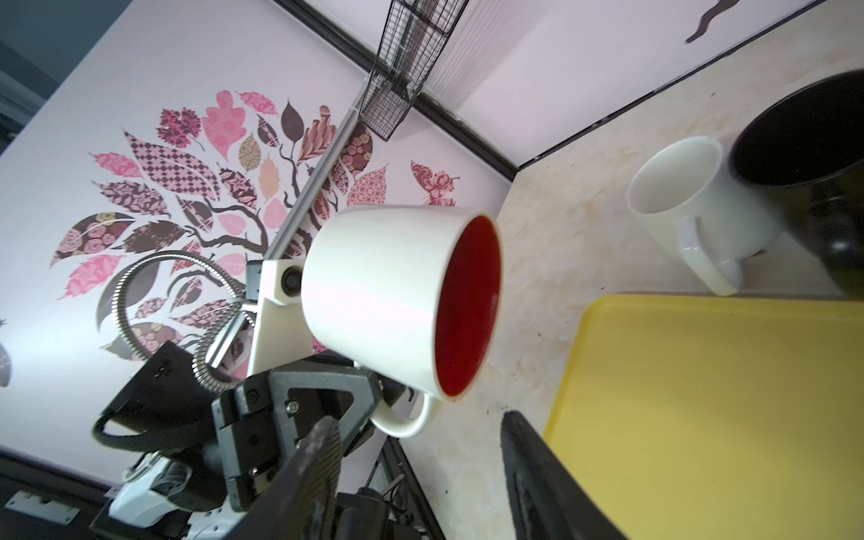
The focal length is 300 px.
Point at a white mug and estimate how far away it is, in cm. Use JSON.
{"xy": [400, 289], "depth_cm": 12.1}
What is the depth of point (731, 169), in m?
0.225
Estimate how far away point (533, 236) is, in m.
0.605
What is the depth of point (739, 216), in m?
0.249
